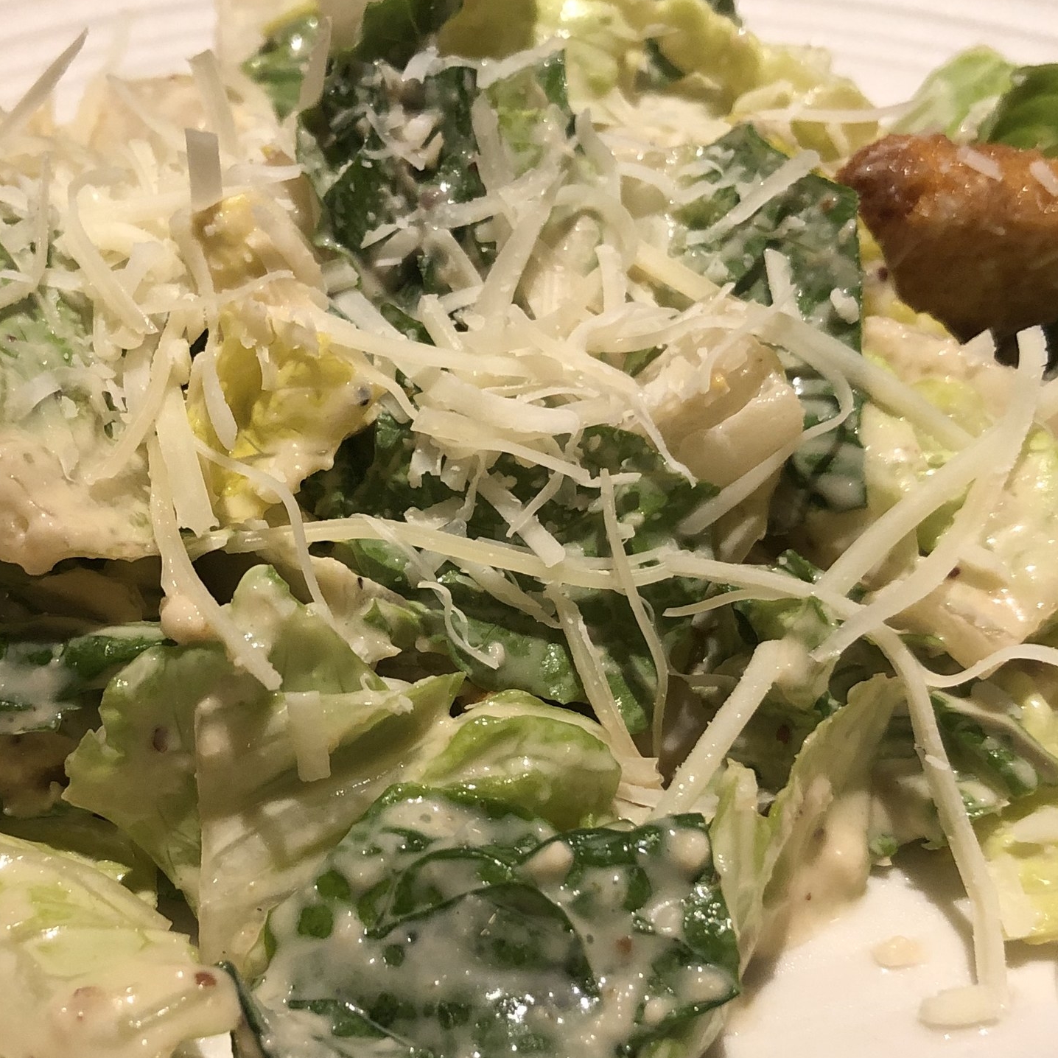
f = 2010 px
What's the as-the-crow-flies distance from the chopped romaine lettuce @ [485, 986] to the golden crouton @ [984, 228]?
Roughly 12.3 centimeters in a straight line.
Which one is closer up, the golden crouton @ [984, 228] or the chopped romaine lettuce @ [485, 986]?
Looks like the chopped romaine lettuce.
